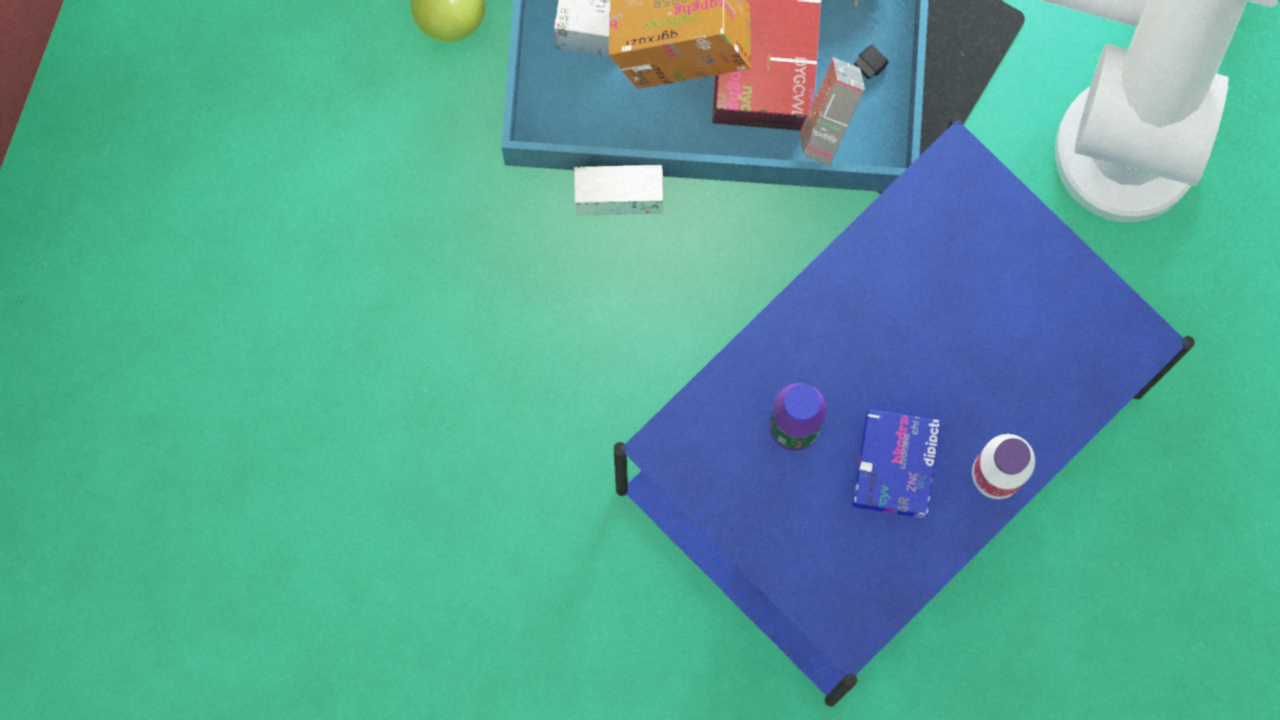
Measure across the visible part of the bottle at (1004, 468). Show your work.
Physical span ≈ 4.4 cm
Endpoints: (984, 448), (1021, 485)
Span in the image = √((1021 - 984)² + (485 - 448)²) = 52 px
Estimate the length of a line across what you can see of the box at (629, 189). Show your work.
Physical span ≈ 8.4 cm
Endpoints: (575, 191), (662, 189)
Span in the image = √((662 - 575)² + (191 - 189)²) = 87 px
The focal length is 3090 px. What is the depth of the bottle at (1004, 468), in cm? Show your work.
Distance = focal length × physical span / span in the image = 3090 × 4.4 / 52 = 261.5 cm
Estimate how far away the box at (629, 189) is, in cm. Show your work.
Distance = focal length × physical span / span in the image = 3090 × 8.4 / 87 = 298.3 cm
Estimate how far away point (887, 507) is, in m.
2.668
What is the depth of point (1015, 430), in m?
2.707
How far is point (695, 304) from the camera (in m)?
3.015
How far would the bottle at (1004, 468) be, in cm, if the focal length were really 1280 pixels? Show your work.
Distance = focal length × physical span / span in the image = 1280 × 4.4 / 52 = 108.3 cm
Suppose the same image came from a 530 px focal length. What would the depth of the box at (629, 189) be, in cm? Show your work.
Distance = focal length × physical span / span in the image = 530 × 8.4 / 87 = 51.2 cm
